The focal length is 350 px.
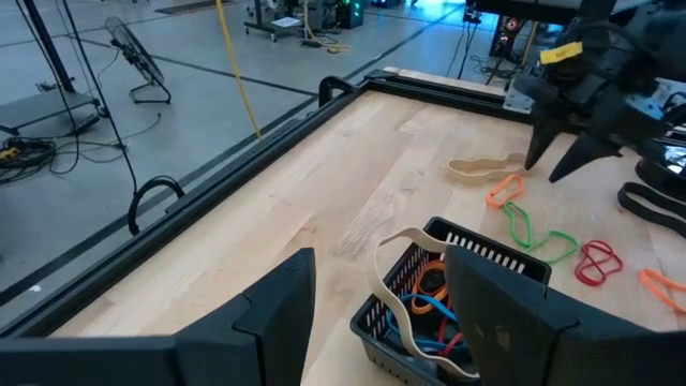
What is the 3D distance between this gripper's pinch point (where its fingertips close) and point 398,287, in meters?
0.193

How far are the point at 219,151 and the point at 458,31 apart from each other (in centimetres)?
416.3

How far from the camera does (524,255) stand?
300mm

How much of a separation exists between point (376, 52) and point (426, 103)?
353.7 cm

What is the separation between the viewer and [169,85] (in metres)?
2.939

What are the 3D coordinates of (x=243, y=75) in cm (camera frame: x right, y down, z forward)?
(-93.7, -111.3, 317.9)

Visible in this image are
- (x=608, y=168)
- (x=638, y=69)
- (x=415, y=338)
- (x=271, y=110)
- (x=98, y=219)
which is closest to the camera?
(x=415, y=338)

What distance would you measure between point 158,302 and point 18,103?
9.425 ft

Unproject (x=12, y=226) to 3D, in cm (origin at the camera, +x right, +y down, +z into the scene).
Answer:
(-148.5, 13.4, 153.1)

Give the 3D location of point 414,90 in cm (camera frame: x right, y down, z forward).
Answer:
(13.9, -21.5, 70.3)

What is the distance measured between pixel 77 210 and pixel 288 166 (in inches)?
65.06

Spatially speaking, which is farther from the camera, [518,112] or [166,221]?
[518,112]

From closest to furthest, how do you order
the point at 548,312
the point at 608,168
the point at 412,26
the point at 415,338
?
1. the point at 548,312
2. the point at 415,338
3. the point at 608,168
4. the point at 412,26

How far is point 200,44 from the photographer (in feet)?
12.769

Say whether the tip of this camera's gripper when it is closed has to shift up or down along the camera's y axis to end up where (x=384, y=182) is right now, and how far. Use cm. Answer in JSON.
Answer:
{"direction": "up", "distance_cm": 3.8}

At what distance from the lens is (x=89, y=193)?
173.6cm

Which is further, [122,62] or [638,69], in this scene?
[122,62]

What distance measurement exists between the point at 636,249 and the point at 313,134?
1.473 ft

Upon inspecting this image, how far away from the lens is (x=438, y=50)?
158.23 inches

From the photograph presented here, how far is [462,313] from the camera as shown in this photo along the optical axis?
0.092m

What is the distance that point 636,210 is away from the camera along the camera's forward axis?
1.414 feet

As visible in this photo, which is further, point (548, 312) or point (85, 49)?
point (85, 49)

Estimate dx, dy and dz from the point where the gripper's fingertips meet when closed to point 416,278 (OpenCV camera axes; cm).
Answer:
(5.3, 5.4, 20.3)

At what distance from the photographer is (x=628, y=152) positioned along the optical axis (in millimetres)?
561

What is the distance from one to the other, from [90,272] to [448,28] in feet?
18.135

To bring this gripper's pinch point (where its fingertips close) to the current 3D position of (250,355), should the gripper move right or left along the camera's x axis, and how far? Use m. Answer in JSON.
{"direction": "left", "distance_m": 0.025}

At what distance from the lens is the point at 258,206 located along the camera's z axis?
0.417 m
